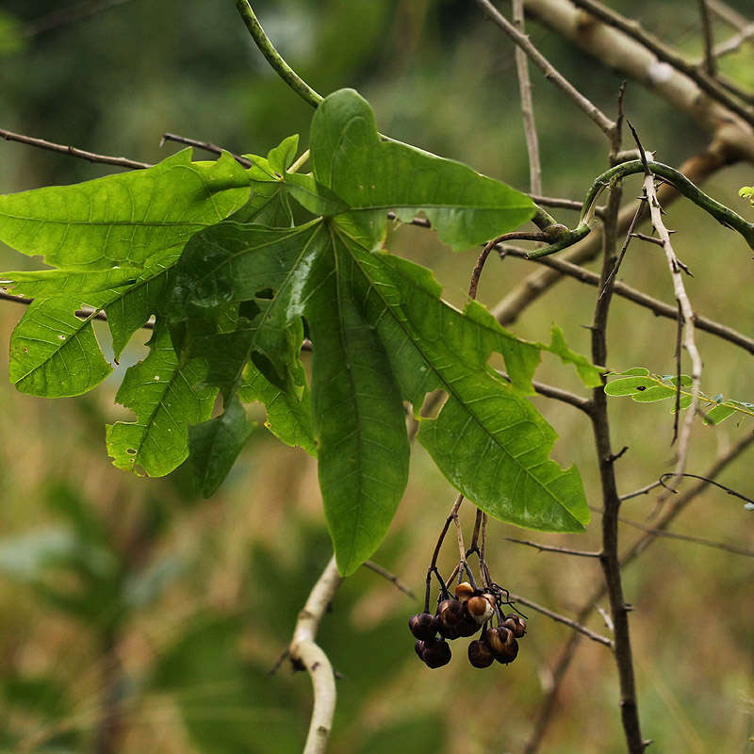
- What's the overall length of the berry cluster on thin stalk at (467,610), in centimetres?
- 5.6 cm
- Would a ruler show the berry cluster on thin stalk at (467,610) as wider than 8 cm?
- no
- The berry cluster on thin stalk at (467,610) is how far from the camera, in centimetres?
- 45.8 cm
